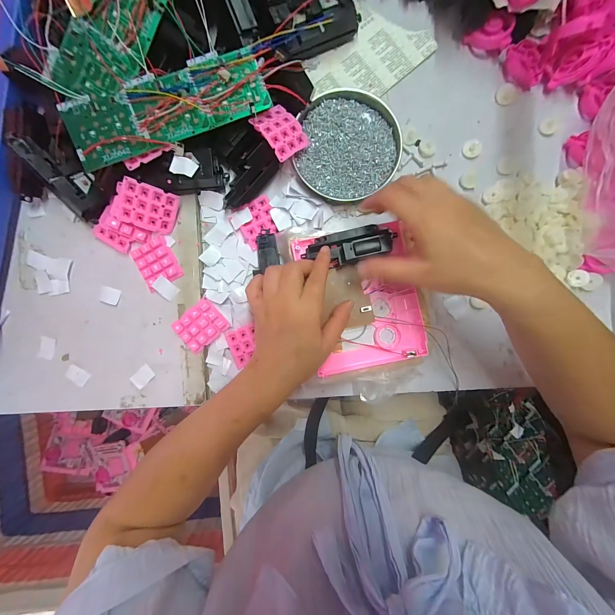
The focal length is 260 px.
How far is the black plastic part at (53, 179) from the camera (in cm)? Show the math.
Edges: (10, 134), (99, 216)
Physical size ≈ 14.3 cm
Size in the image = √((99 − 10)² + (216 − 134)²) = 121 px
Depth = focal length × physical size ÷ size in the image = 260 × 14.3 ÷ 121 = 30.7 cm
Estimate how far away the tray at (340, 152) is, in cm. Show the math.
Edges: (346, 87), (346, 203)
Physical size ≈ 14.9 cm
Size in the image = 203 − 87 = 116 px
Depth = focal length × physical size ÷ size in the image = 260 × 14.9 ÷ 116 = 33.4 cm
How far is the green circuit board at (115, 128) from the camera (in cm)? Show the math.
Edges: (87, 97), (116, 163)
Physical size ≈ 7.9 cm
Size in the image = √((116 − 87)² + (163 − 97)²) = 72 px
Depth = focal length × physical size ÷ size in the image = 260 × 7.9 ÷ 72 = 28.5 cm
